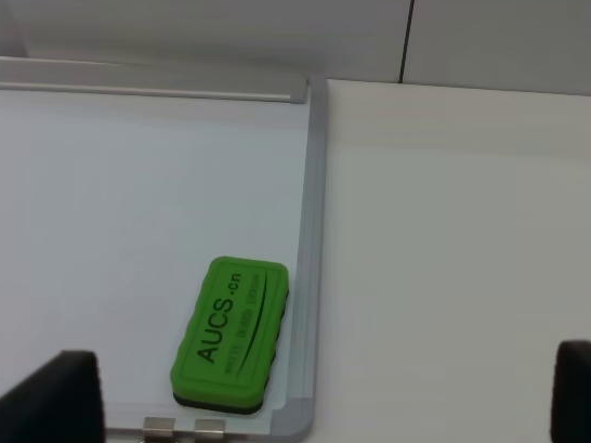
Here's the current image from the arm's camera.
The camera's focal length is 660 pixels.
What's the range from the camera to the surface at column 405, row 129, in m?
around 0.626 meters
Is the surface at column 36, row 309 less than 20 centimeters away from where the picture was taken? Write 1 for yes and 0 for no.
0
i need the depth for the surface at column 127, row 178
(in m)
around 0.571 meters
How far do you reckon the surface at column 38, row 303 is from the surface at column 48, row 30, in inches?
around 12.8 inches
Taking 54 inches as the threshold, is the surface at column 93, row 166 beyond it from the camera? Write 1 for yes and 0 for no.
0
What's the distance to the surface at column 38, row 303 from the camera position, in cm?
around 48.0 centimeters
